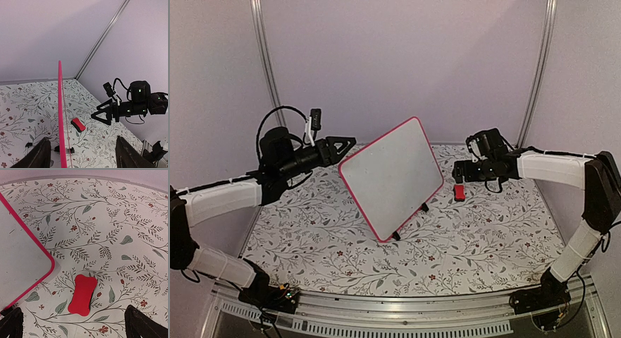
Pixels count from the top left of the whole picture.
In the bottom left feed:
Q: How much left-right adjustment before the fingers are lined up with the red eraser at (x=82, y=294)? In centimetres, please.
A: 1.6cm right
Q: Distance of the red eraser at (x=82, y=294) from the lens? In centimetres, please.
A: 19.2cm
